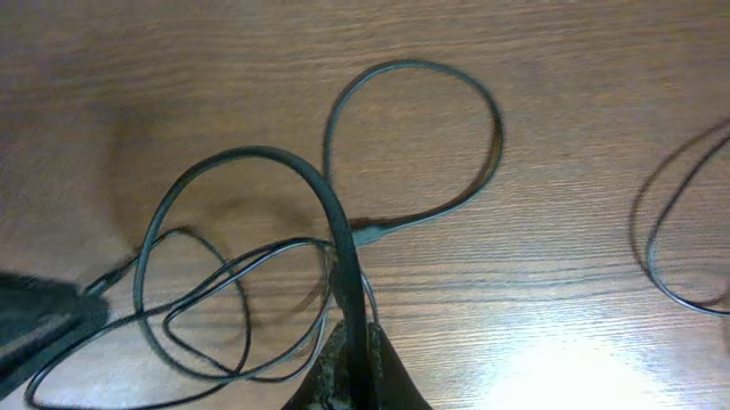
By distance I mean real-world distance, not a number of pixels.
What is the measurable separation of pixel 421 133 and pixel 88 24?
0.247 m

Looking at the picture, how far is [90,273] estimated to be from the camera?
0.260 metres

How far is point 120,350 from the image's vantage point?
260mm

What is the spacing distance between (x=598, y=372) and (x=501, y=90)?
0.211 metres

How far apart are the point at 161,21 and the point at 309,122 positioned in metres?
0.127

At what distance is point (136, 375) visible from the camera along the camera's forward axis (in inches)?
10.26

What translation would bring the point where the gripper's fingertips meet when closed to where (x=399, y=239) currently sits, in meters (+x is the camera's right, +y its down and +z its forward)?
(0.027, -0.010, 0.164)

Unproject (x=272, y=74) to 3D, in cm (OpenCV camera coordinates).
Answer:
(-6.3, -9.0, 25.8)

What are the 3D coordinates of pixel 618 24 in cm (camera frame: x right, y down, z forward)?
(18.0, -12.6, 25.7)

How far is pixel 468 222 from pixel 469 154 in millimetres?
48

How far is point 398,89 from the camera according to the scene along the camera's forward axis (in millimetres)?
258

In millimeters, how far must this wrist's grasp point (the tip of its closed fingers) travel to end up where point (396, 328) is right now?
175

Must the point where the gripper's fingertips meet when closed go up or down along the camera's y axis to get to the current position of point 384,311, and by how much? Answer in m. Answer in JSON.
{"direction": "down", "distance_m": 0.041}

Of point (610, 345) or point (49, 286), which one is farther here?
point (610, 345)

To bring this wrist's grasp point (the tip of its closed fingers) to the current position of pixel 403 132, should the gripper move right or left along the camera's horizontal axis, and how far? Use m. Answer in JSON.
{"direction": "right", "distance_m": 0.029}

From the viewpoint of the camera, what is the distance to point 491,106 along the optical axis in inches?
10.14

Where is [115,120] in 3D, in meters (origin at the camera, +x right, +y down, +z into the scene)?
(-0.174, -0.059, 0.259)

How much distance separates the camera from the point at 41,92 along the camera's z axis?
0.850 ft

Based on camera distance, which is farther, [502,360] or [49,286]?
[502,360]

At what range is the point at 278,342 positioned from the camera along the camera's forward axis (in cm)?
26.0

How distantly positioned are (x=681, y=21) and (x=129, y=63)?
0.388 meters

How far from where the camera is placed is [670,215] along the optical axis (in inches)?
10.15

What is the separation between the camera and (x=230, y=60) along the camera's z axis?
258 millimetres

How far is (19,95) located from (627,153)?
0.430m
